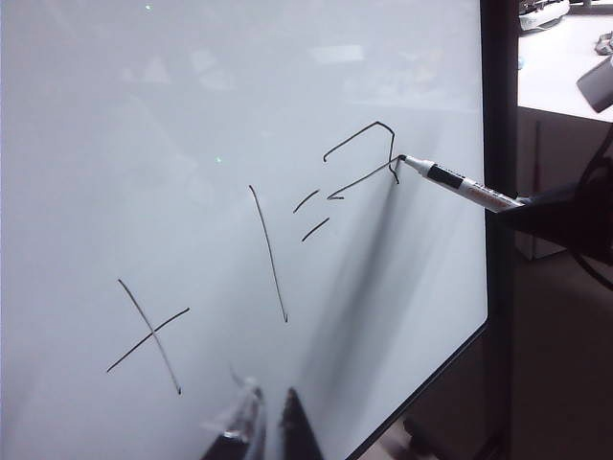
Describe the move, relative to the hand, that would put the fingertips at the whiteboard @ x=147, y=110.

Left 3.3 inches; up 0.8 inches; forward 6.9 inches

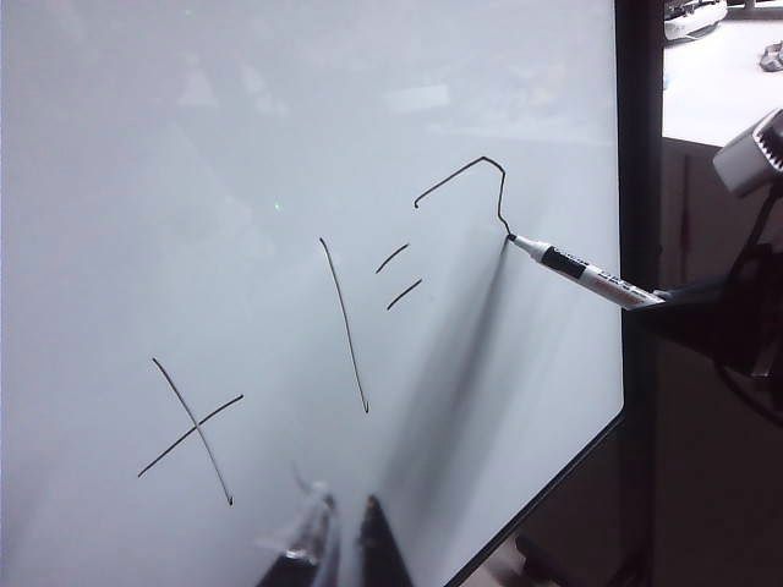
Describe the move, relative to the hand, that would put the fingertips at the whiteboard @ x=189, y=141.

Left 3.3 inches; up 0.8 inches; forward 6.9 inches

